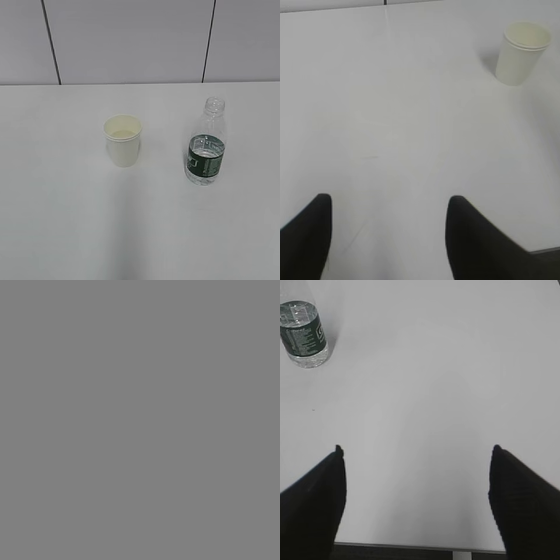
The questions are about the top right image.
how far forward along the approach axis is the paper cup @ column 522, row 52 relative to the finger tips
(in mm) 360 millimetres
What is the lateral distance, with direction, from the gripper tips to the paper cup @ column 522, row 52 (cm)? 20.5 centimetres right
